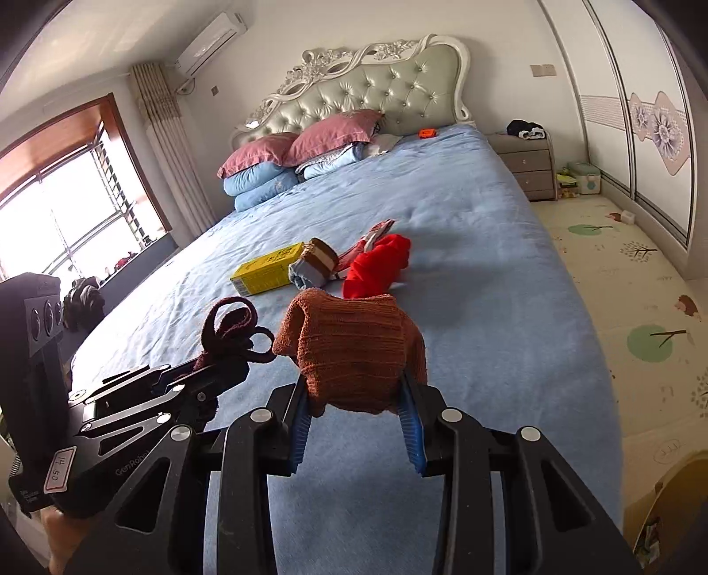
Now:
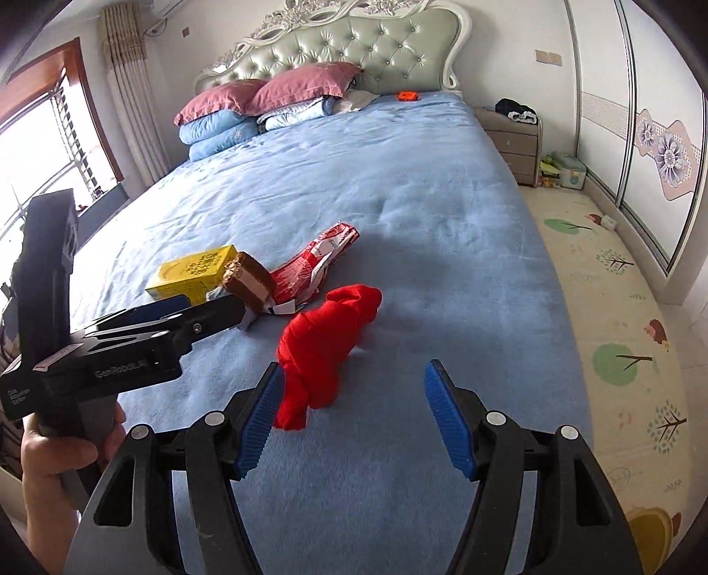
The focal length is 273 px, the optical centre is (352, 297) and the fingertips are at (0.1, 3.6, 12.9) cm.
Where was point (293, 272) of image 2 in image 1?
[349, 257]
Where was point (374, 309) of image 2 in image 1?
[407, 250]
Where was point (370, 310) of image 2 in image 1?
[405, 251]
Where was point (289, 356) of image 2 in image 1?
[355, 275]
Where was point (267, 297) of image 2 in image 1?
[333, 268]
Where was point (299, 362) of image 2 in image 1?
[362, 276]
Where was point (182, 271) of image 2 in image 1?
[263, 262]
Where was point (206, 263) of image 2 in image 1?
[283, 254]
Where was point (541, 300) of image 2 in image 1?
[531, 242]
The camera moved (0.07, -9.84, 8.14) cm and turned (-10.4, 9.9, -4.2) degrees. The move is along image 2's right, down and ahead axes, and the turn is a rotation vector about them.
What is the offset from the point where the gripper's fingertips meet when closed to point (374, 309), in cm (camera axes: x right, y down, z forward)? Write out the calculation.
Match in image 1: (407, 250)
Lens distortion: small
Without the rotation = (407, 250) rotated by (10.4, -9.9, 4.2) degrees = (366, 201)
Disparity in y = 201 - 309 = -108 px
Pixels from centre = 201 - 297 = -96 px
Depth = (focal length × move down - pixels from centre × move ahead) / disparity = (273 × (-9.84) - (-96) × 8.14) / (-108) = (-2686.32 - (-781.44)) / (-108) = -1904.88 / (-108) = 17.6 cm
Right of the camera = (x - centre x) × depth / focal length = (374 - 352) × 17.6 / 273 = 1.4 cm
Down from the camera = (y - centre y) × depth / focal length = (309 - 297) × 17.6 / 273 = 0.8 cm
Offset = (right, down, depth) - fingertips = (1.4, 0.8, 17.6) - (0.1, 3.6, 12.9) = (1.3, -2.8, 4.7) cm
Is that point where the fingertips would close? no
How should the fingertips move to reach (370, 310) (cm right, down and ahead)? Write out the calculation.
Match in image 1: (405, 251)
Lens distortion: small
Without the rotation = (405, 251) rotated by (10.4, -9.9, 4.2) degrees = (364, 202)
Disparity in y = 202 - 310 = -108 px
Pixels from centre = 202 - 297 = -95 px
Depth = (focal length × move down - pixels from centre × move ahead) / disparity = (273 × (-9.84) - (-95) × 8.14) / (-108) = (-2686.32 - (-773.3)) / (-108) = -1913.02 / (-108) = 17.7 cm
Right of the camera = (x - centre x) × depth / focal length = (370 - 352) × 17.7 / 273 = 1.2 cm
Down from the camera = (y - centre y) × depth / focal length = (310 - 297) × 17.7 / 273 = 0.8 cm
Offset = (right, down, depth) - fingertips = (1.2, 0.8, 17.7) - (0.1, 3.6, 12.9) = (1.1, -2.8, 4.8) cm
Is that point where the fingertips would close? no
